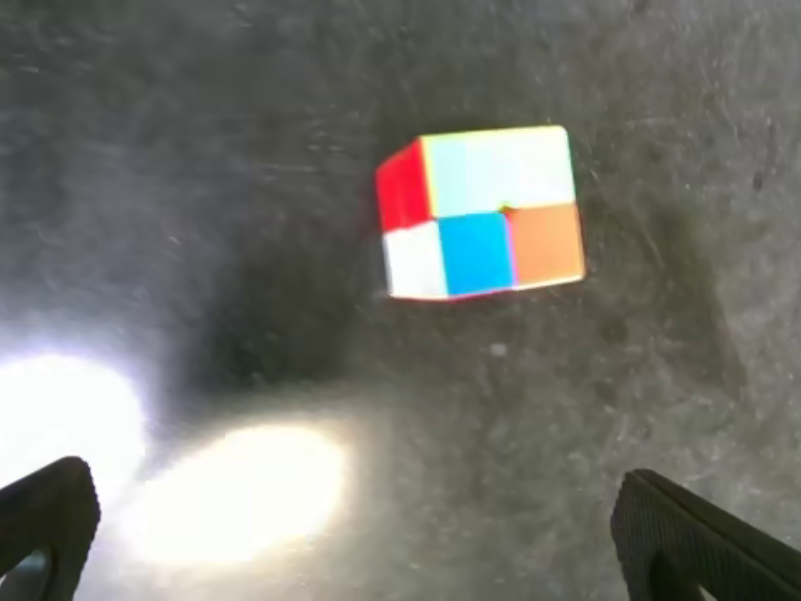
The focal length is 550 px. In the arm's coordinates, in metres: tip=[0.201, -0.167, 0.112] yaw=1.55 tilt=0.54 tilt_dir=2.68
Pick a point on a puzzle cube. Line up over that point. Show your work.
Puzzle cube: at (481, 212)
Where the gripper would land: (288, 384)
Error right in the picture: about 0.051 m
Error up in the picture: about 0.059 m
Picture right, in the arm's axes = (cos(yaw), sin(yaw)) = (cos(1.55), sin(1.55)) = (0.021, 1.000)
Picture up, in the arm's axes = (-sin(yaw), cos(yaw)) = (-1.000, 0.021)
Move = error right * picture right + error up * picture up = 0.051 * (0.021, 1.000) + 0.059 * (-1.000, 0.021) = (-0.058, 0.052) m
Goal = tip + move = (0.201, -0.167) + (-0.058, 0.052) = (0.143, -0.115) m
Length of the move = sqrt((-0.058)^2 + 0.052^2) = 0.078 m
Lined up already (within 0.02 m)? 0.078 >= 0.02, so no
